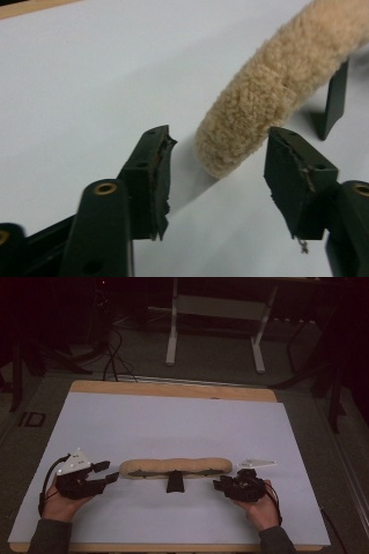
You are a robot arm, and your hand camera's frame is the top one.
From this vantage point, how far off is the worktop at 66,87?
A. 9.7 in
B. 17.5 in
A
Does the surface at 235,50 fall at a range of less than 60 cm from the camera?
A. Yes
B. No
A
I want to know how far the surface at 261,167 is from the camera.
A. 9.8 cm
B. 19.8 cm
B
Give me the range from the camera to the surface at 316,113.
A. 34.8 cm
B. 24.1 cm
B
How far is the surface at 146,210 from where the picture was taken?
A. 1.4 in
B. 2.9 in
B
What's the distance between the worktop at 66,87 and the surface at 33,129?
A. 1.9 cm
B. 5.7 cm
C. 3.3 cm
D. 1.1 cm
B
